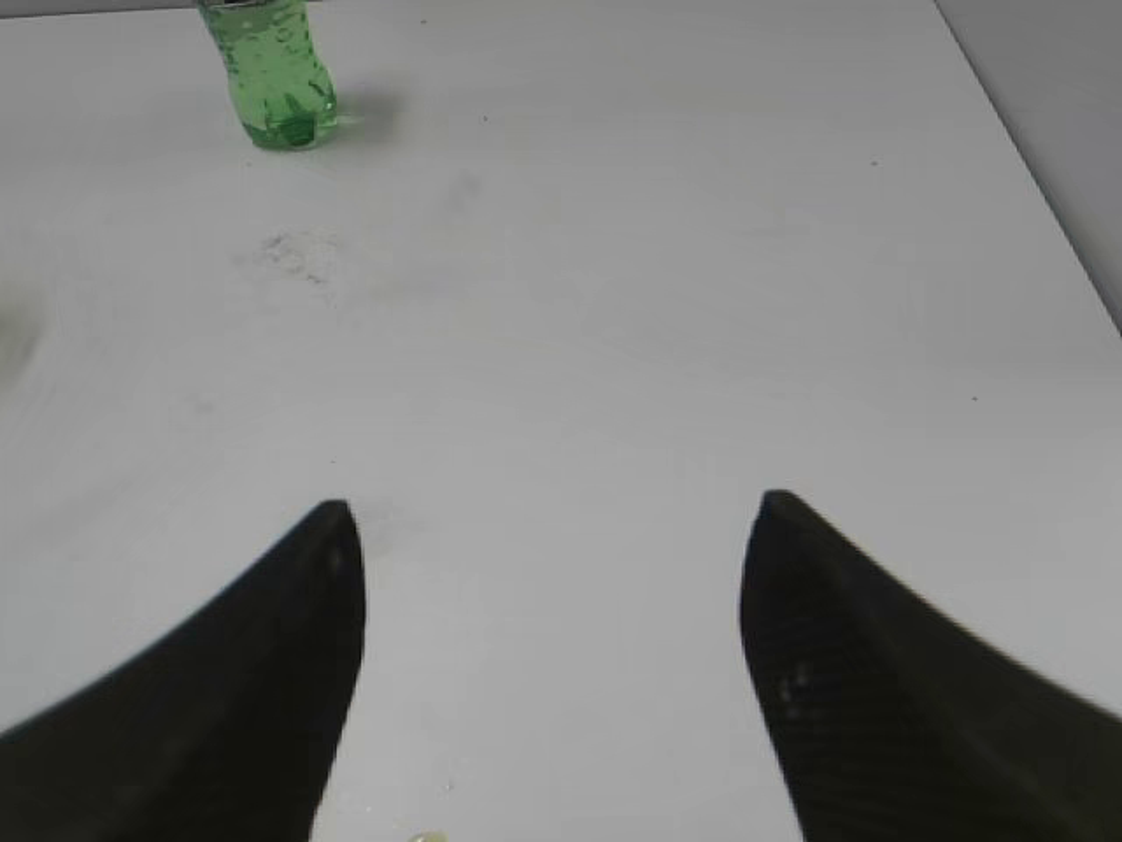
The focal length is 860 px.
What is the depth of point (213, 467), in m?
0.40
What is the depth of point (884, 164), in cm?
50.9
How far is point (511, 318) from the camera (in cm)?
44.6
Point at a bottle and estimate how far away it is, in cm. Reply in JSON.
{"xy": [283, 92], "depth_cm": 50.5}
